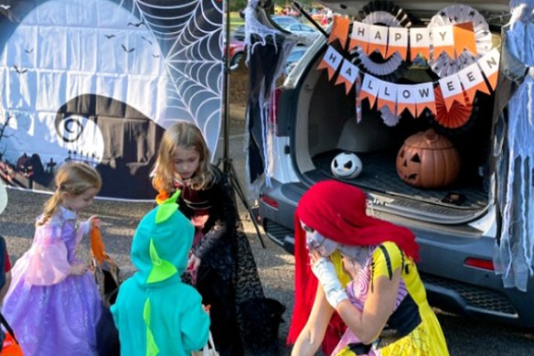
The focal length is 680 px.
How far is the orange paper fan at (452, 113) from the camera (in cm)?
411.3
